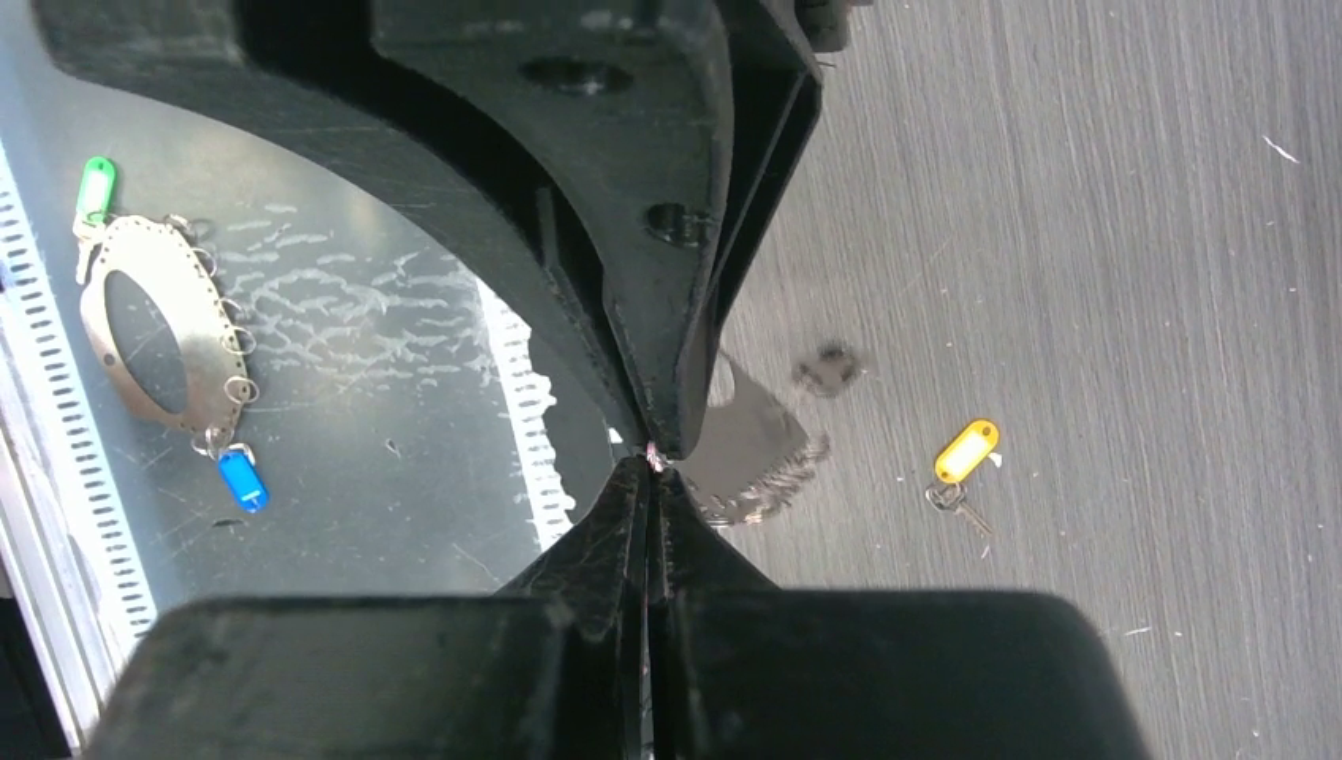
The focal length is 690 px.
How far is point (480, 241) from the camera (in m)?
0.090
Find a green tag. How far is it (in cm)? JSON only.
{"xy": [95, 187], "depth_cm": 49.6}
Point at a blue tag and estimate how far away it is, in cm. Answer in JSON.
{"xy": [241, 480], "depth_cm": 51.6}
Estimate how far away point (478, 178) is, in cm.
7.5
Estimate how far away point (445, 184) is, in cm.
7.6
